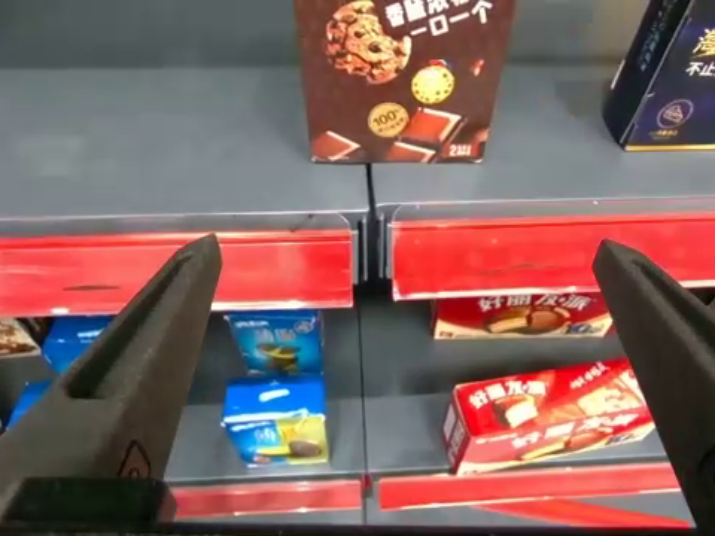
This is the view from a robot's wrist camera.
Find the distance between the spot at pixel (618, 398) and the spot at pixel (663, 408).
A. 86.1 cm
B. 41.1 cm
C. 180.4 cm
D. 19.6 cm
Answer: B. 41.1 cm
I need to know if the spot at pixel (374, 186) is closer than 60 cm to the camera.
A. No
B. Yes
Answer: B. Yes
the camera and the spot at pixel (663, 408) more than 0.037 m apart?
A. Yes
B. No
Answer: A. Yes
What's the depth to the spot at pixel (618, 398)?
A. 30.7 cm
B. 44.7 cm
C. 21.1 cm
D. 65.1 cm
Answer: B. 44.7 cm
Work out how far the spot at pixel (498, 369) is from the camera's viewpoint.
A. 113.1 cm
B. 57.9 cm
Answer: B. 57.9 cm
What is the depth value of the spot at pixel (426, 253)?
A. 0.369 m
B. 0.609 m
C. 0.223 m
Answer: C. 0.223 m
